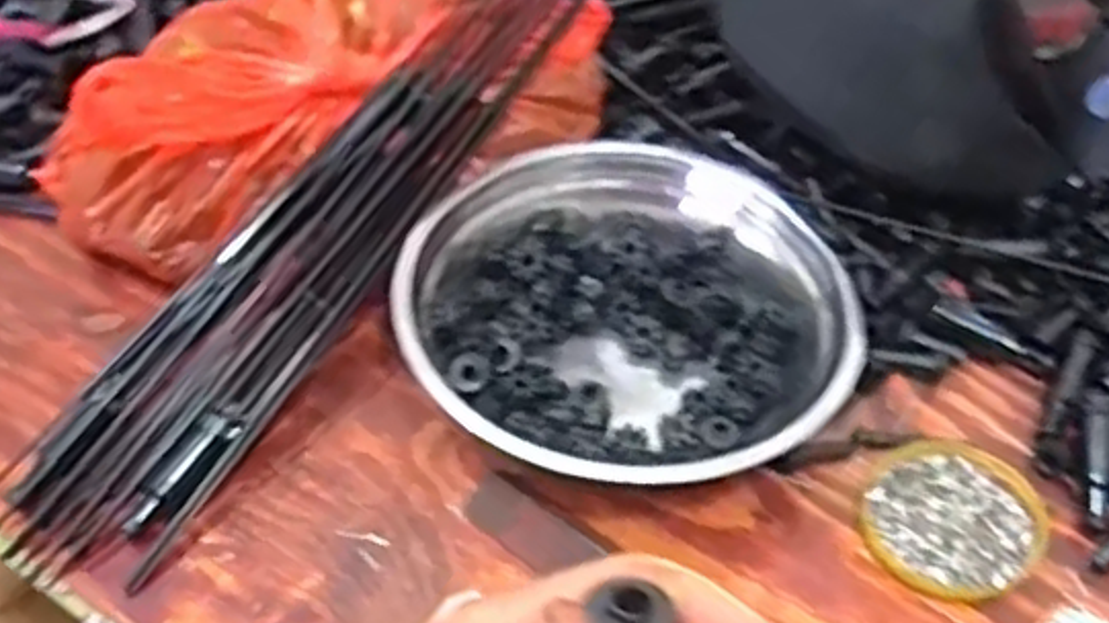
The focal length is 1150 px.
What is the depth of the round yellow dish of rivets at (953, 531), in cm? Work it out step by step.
Opposite edges: (857, 522), (1050, 522)
Physical size ≈ 9.3 cm
Apparent size = 1050 - 857 = 193 px
Distance from the camera = focal length * physical size / apparent size = 1150 * 9.3 / 193 = 55.4 cm
